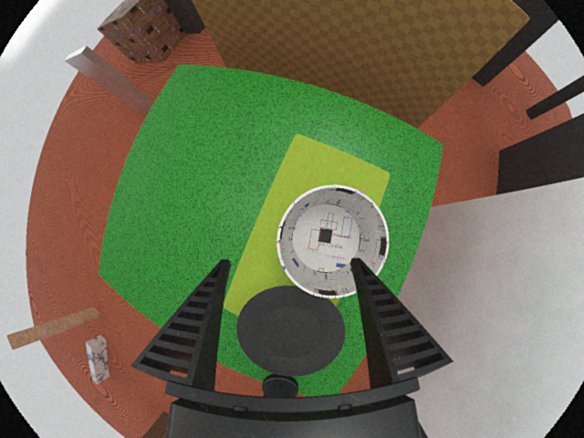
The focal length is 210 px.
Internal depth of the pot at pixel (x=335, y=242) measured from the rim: 4.6 in
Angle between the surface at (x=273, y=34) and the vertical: 0 degrees
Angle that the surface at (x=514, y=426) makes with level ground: 90 degrees
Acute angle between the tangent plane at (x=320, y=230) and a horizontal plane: 0 degrees
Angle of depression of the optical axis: 86 degrees
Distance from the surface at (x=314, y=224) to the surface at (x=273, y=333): 10.0 in
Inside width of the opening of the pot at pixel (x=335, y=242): 6.2 in
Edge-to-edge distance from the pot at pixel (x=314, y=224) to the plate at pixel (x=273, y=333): 1.3 in
